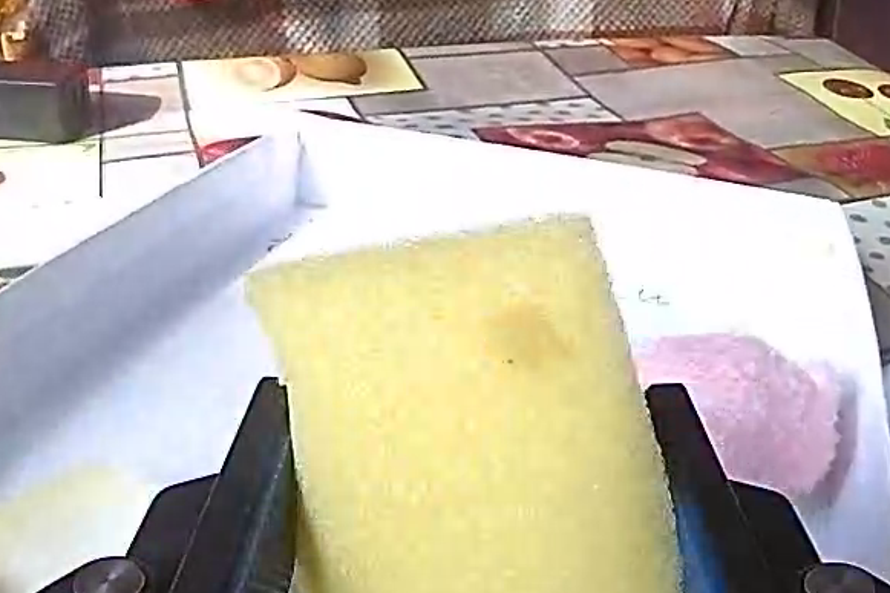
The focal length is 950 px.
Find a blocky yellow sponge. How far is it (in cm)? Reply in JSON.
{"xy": [492, 569], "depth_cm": 9.0}
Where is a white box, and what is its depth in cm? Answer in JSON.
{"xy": [117, 360], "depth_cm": 30.6}
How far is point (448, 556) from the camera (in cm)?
9.0
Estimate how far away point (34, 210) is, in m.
0.427
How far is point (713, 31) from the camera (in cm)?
86.3
